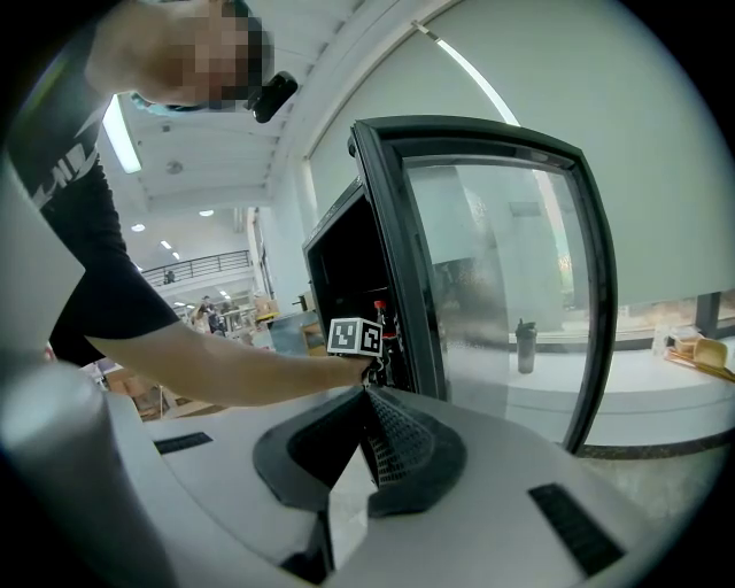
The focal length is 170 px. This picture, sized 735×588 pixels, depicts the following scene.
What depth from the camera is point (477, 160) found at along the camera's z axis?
15.1 cm

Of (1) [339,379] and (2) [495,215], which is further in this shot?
(1) [339,379]

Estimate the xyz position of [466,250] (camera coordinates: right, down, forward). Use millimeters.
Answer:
(105, -49, 168)

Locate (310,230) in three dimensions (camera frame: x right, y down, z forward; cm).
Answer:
(-62.2, -71.0, 174.1)

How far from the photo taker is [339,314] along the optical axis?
481 mm

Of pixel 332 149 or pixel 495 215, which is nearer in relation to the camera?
pixel 495 215

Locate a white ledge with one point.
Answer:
(655, 391)

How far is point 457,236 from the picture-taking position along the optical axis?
0.165 m

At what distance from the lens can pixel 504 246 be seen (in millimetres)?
177

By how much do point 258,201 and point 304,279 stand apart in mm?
1746

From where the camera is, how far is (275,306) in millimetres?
3616

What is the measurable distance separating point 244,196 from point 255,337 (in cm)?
219.2

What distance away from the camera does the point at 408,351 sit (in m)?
0.149

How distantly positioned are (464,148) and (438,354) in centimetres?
21.7

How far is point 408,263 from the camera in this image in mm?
137

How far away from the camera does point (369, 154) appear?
131 millimetres

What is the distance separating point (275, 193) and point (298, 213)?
3.599 ft

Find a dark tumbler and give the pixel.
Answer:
(525, 346)

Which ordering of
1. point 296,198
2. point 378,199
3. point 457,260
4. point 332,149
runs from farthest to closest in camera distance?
point 296,198, point 332,149, point 457,260, point 378,199
